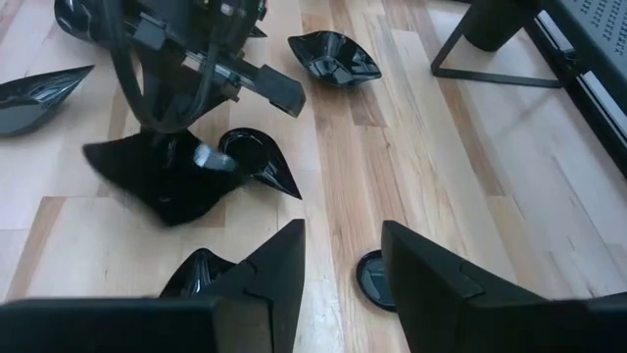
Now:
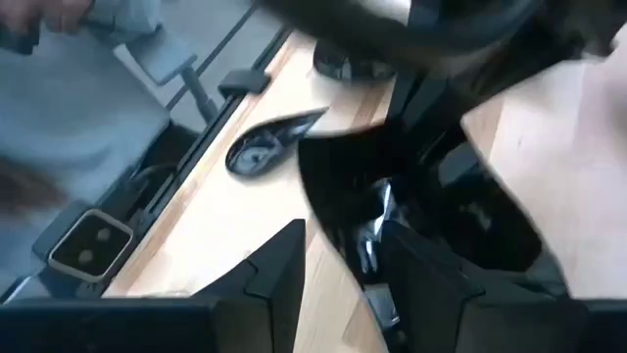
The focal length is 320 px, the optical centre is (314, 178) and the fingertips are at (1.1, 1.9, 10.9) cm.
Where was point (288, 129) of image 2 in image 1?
[54, 87]
